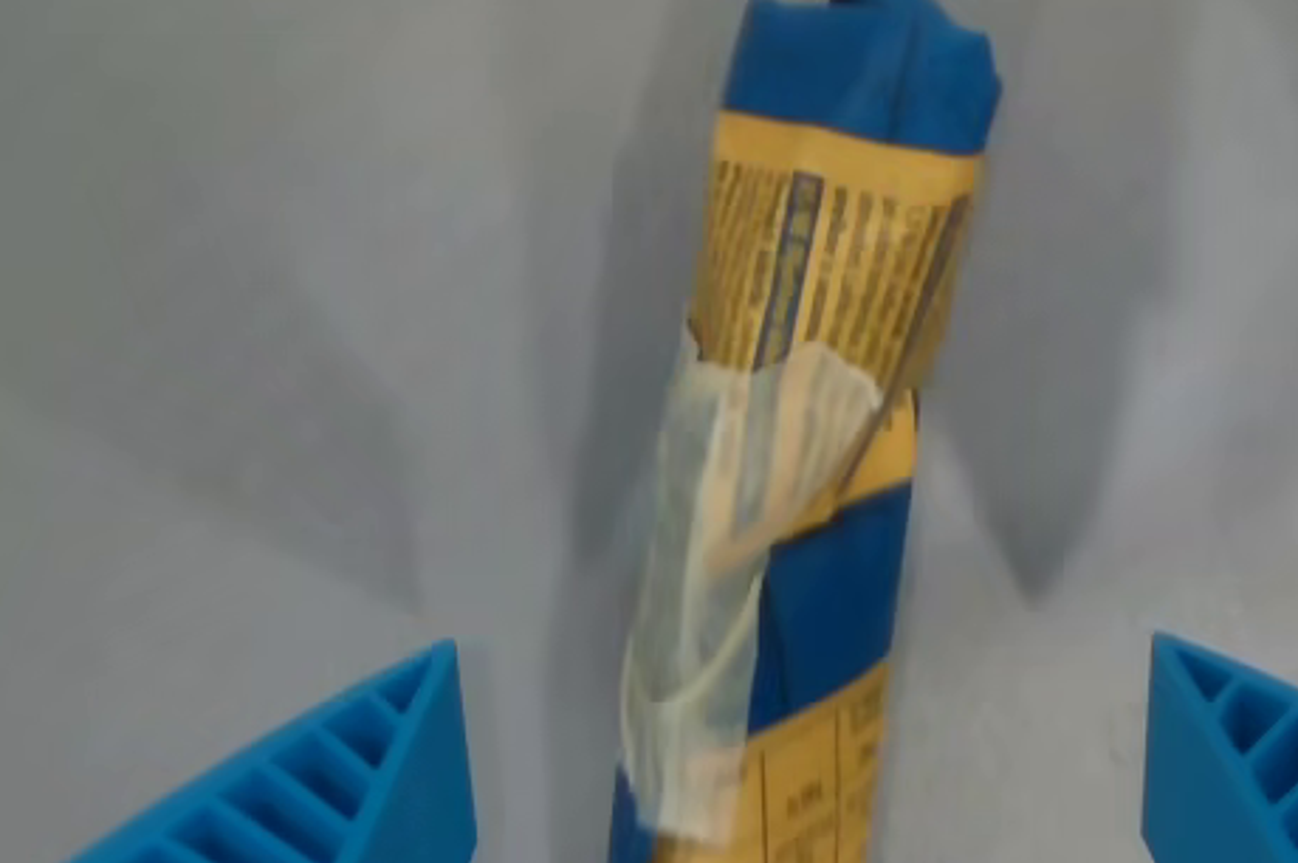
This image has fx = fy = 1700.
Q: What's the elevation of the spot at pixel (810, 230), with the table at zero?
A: ~1.4 inches
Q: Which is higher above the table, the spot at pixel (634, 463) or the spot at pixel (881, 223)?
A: the spot at pixel (881, 223)
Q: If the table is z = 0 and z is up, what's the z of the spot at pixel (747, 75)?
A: ~0.9 inches
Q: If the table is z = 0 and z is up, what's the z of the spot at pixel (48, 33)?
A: ~0.0 inches
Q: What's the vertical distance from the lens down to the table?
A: ~8.3 inches
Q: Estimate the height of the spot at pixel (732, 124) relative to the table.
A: ~0.9 inches
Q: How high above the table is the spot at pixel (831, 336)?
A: ~1.4 inches
